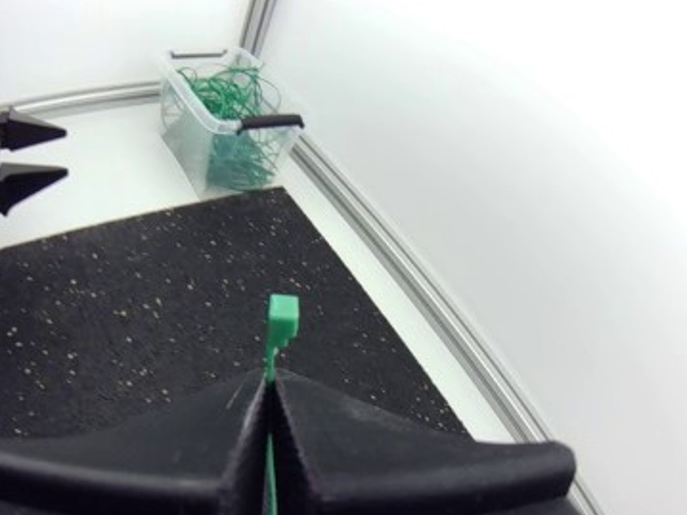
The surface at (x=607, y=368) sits 21 inches from the camera.
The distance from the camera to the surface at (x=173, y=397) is 18 inches.
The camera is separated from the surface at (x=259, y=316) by 23 inches.
